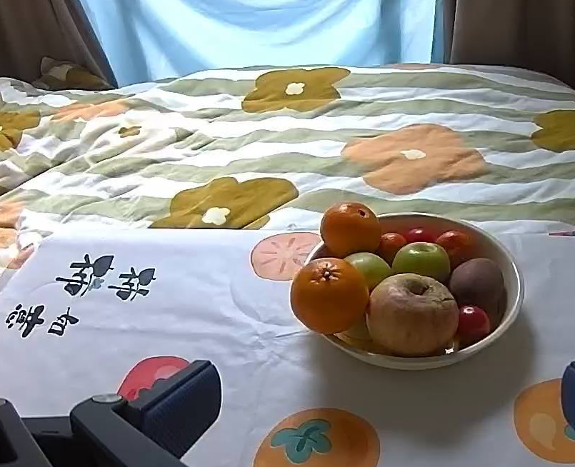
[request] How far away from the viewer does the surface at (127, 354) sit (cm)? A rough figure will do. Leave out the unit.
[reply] 48
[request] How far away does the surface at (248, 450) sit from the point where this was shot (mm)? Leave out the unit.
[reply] 386
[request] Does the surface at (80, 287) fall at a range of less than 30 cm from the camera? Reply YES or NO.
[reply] NO
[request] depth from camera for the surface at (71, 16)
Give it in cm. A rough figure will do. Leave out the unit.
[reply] 172
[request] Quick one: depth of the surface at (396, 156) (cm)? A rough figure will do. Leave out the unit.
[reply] 107
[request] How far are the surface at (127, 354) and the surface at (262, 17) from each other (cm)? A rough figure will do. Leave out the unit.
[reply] 151
